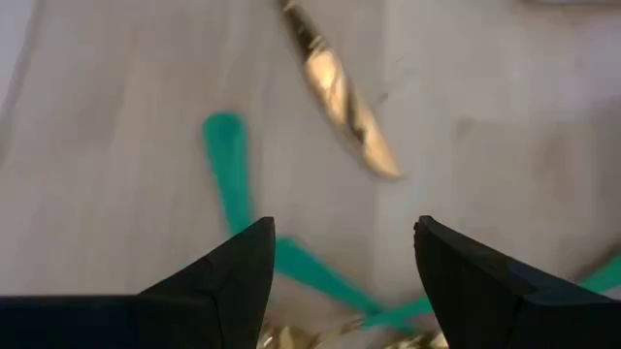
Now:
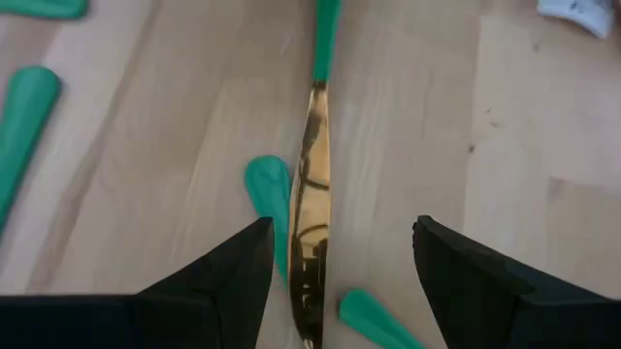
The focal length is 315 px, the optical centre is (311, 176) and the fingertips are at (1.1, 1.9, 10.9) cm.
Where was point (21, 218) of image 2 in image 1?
out of view
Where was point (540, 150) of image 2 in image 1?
[448, 94]
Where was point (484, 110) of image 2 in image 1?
[394, 60]
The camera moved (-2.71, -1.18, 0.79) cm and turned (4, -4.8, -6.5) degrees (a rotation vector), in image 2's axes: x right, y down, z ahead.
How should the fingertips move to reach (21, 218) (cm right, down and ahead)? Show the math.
Same point in image 1: out of view, so can't triangulate
Depth ≈ 14.5 cm
Right of the camera ≈ -13.5 cm
Down from the camera ≈ 2.0 cm
From the fingertips = (right, down, depth) − fingertips = (-13.5, 2.0, 14.5) − (1.1, 1.9, 10.9) = (-14.6, 0.1, 3.6) cm
Between the fingers? no
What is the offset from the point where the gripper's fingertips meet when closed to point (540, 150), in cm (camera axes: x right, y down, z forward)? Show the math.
Same point in image 1: (448, 94)
Lens distortion: small
Corrected for the turn = (448, 94) rotated by (-4, 4.8, 6.5) degrees = (486, 132)
Disparity in x = 486 − 540 = -54 px
Pixels from centre = 486 − 311 = 175 px
Depth = (focal length × move right − pixels from centre × move ahead) ÷ disparity = (315 × (-2.71) − 175 × 0.79) ÷ (-54) = (-853.65 − 138.25) ÷ (-54) = -991.9 ÷ (-54) = 18.4 cm
Right of the camera ≈ 13.6 cm
Down from the camera ≈ -1.5 cm
From the fingertips = (right, down, depth) − fingertips = (13.6, -1.5, 18.4) − (1.1, 1.9, 10.9) = (12.5, -3.4, 7.5) cm
Between the fingers? no
